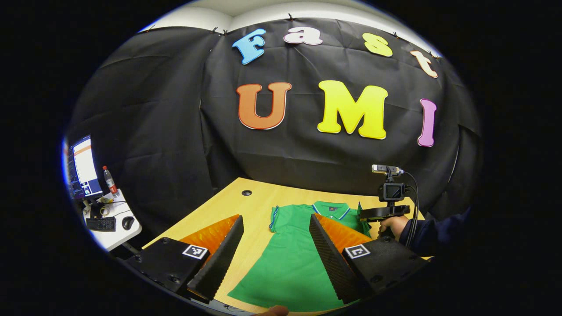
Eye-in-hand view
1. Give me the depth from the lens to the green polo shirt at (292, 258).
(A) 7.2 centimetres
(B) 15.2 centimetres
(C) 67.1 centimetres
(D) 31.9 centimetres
(D)
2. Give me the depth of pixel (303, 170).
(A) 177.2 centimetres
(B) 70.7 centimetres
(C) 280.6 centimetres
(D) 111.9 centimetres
(B)
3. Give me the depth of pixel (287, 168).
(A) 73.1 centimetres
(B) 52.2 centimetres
(A)
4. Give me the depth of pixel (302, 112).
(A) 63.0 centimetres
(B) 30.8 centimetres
(A)
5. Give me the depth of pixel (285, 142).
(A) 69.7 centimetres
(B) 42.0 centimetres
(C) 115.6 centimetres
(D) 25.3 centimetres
(A)
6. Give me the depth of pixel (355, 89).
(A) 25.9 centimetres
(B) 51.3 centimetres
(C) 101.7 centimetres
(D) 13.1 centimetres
(B)
